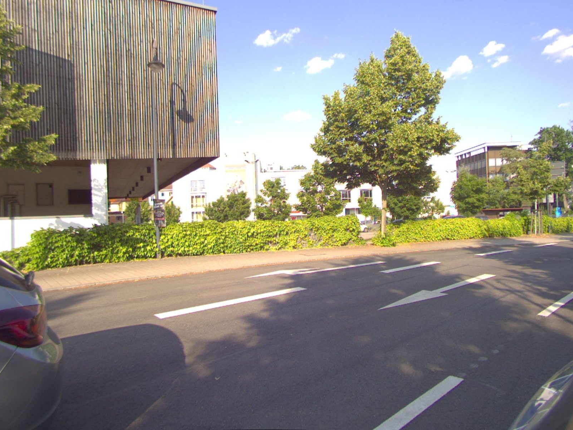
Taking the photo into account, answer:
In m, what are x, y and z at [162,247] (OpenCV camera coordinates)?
(-3.98, 0.99, 11.25)

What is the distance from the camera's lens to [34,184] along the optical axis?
1580 centimetres

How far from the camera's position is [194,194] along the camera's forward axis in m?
78.8

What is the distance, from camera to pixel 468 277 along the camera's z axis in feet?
27.7

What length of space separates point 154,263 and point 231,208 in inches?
1410

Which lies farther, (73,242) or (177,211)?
(177,211)

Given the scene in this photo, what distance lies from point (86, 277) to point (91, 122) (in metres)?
5.88

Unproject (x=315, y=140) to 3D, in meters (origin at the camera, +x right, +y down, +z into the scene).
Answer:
(1.38, -3.41, 17.00)

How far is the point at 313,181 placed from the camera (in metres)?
27.0

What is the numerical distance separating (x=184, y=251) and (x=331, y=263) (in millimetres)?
4821

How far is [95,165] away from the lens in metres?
11.6

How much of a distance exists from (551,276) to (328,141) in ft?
34.3

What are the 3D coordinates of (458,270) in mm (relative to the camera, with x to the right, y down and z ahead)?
(4403, 1357, 9398)

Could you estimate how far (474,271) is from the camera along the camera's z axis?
9233 mm

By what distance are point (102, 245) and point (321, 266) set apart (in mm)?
6405

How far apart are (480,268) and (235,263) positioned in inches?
260

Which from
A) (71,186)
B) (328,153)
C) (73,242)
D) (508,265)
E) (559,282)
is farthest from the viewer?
(71,186)

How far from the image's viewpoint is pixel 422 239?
708 inches

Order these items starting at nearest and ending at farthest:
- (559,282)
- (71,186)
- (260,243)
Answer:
(559,282) < (260,243) < (71,186)

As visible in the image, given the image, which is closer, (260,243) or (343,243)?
(260,243)

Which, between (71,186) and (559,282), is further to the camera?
(71,186)

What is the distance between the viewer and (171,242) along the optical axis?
1147 cm

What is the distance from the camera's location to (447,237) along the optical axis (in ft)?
62.0
